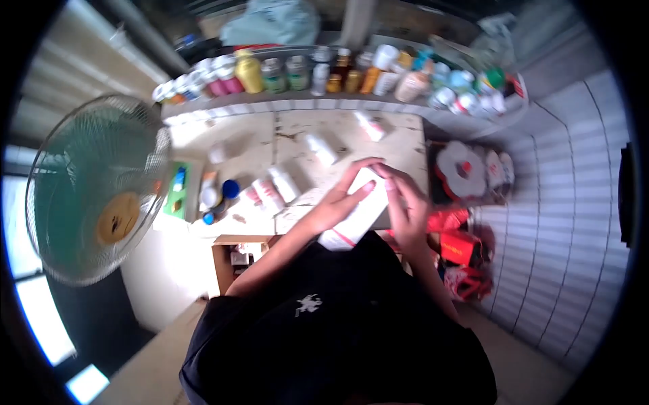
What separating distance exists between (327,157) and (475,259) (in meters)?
1.051

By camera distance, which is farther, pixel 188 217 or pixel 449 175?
pixel 449 175

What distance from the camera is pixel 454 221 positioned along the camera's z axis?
1.220m

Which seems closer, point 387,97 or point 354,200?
point 354,200

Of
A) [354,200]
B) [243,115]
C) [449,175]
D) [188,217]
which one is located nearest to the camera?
[354,200]

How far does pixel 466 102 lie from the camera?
0.511 m

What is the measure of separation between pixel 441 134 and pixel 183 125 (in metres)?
1.077

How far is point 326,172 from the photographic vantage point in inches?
23.83

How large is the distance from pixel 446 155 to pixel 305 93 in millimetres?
621

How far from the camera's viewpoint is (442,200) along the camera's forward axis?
77.7 centimetres

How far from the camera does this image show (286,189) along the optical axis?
57.2cm

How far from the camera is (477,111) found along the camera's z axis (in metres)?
0.538

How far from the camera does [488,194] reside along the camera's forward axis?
745 millimetres

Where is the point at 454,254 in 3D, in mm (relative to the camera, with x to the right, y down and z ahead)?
(828, 367, 1040)

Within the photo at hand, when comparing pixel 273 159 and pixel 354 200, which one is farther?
pixel 273 159

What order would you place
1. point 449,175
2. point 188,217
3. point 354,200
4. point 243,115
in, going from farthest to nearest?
point 449,175, point 243,115, point 188,217, point 354,200

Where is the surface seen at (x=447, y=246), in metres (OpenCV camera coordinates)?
(0.813, 0.324, 1.101)

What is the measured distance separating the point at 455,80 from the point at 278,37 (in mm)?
523

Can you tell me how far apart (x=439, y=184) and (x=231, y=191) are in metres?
0.763

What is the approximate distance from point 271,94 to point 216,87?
0.553ft

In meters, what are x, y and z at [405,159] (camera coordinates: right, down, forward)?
(0.276, -0.115, 0.616)

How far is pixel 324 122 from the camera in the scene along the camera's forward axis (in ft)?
2.101

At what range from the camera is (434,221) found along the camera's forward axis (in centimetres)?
115.8
